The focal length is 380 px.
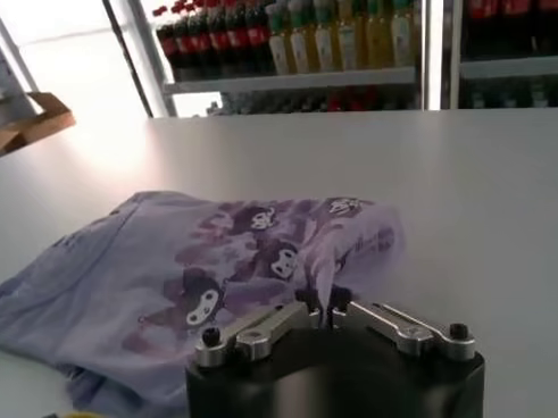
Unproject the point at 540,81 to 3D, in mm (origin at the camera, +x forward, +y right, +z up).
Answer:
(995, 735, 360)

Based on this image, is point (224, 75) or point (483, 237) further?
point (224, 75)

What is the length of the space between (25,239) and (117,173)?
149 mm

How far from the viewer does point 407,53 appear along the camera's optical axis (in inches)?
37.37

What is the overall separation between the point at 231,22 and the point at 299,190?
3.059 feet

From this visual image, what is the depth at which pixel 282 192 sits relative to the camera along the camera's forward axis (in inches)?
16.01

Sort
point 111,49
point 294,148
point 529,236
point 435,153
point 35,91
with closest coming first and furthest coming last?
point 529,236 < point 435,153 < point 294,148 < point 111,49 < point 35,91

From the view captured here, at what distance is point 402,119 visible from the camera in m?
0.497

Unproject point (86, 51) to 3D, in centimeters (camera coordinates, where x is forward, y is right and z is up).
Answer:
(243.3, -117.5, 96.8)

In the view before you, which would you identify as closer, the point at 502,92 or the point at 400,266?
the point at 400,266

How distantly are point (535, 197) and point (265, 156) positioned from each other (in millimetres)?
310

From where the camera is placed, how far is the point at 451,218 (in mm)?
310

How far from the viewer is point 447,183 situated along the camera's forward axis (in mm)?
353

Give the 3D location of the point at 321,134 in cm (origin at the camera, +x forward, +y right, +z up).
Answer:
(51.2, 5.8, 10.1)

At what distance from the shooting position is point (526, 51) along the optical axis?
83.9 centimetres

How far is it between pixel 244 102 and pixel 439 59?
2.552 feet

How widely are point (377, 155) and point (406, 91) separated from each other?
2.828ft

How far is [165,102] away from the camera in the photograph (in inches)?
90.10

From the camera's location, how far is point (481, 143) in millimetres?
402

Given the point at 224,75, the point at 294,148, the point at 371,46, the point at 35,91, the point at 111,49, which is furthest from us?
the point at 35,91

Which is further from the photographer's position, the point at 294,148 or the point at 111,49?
the point at 111,49

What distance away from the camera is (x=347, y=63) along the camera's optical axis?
1.042 m

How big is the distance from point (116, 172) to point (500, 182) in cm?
49.5
